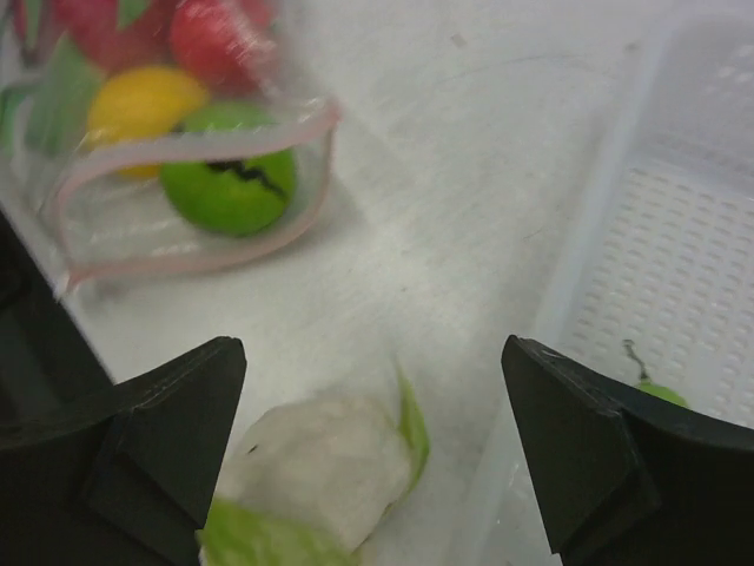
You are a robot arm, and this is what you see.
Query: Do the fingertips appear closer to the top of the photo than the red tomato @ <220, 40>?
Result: No.
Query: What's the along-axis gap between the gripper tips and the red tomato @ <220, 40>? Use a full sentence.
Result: Only counting the approach direction, the red tomato @ <220, 40> is forward of the fingertip plane by 8.7 in.
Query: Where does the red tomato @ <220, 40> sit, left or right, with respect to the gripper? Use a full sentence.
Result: Relative to the end effector, the red tomato @ <220, 40> falls on the left.
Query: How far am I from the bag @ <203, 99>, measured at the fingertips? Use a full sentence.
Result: The bag @ <203, 99> lies roughly 8.8 in from the fingertips.
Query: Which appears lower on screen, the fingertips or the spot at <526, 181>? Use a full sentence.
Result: In the picture, the fingertips appear lower than the spot at <526, 181>.
